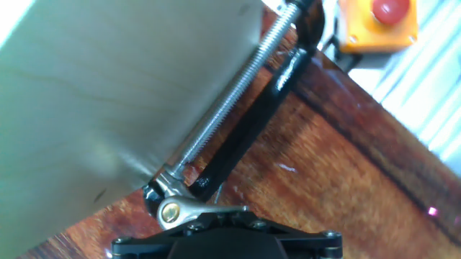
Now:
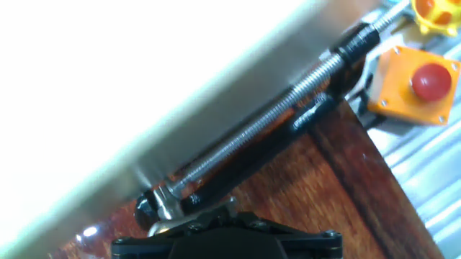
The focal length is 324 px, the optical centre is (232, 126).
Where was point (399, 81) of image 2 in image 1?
[361, 14]
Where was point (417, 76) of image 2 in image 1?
[376, 5]
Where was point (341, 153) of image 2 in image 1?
[329, 101]
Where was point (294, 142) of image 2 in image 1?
[282, 104]
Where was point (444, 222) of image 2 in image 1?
[447, 140]
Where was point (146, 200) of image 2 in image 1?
[152, 190]
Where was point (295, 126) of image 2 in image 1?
[278, 88]
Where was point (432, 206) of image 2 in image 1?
[433, 124]
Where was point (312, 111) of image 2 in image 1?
[290, 68]
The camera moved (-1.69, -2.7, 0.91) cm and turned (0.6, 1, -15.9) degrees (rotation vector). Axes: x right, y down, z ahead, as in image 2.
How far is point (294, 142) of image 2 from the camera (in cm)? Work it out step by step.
Match in image 1: (282, 104)
Lens distortion: small
With the camera's turn undone = (282, 104) rotated by (-0.6, -1, 15.9) degrees = (280, 121)
Shift in y = 121 - 142 = -21 px
Pixels from centre = 121 - 126 = -5 px
Depth = (focal length · move down - pixels from centre · move ahead) / shift = (324 · (-2.7) - (-5) · 0.91) / (-21) = (-874.8 - (-4.55)) / (-21) = -870.25 / (-21) = 41.4 cm
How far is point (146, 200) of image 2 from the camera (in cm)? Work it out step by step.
Match in image 1: (152, 190)
Lens distortion: small
With the camera's turn undone = (152, 190) rotated by (-0.6, -1, 15.9) degrees = (131, 168)
Shift in y = 168 - 200 = -32 px
Pixels from centre = 168 - 126 = 42 px
Depth = (focal length · move down - pixels from centre · move ahead) / shift = (324 · (-2.7) - 42 · 0.91) / (-32) = (-874.8 - 38.22) / (-32) = -913.02 / (-32) = 28.5 cm
